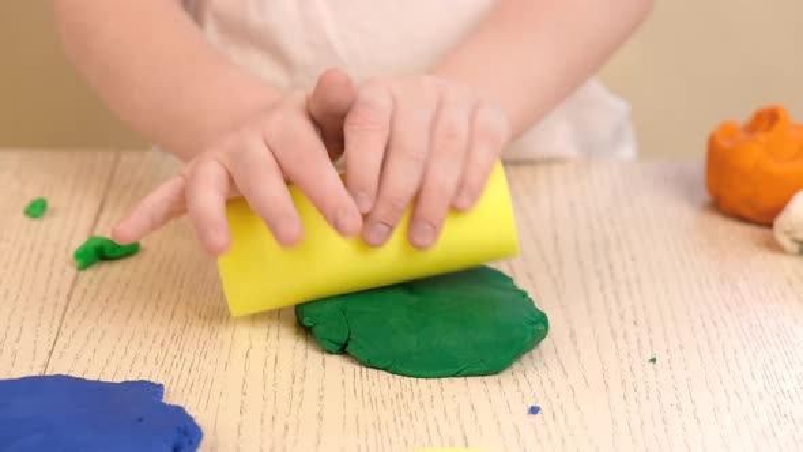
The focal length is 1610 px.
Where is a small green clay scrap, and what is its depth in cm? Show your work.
Position in the image: (102, 251)
Opposite edges: (72, 255), (139, 247)
Span in the image = √((139 - 72)² + (255 - 247)²) = 67 px
True span ≈ 2.9 cm
Distance = focal length · true span / span in the image = 1610 · 2.9 / 67 = 69.7 cm
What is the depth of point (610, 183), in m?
0.790
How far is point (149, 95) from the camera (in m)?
0.732
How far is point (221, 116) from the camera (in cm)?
69.5
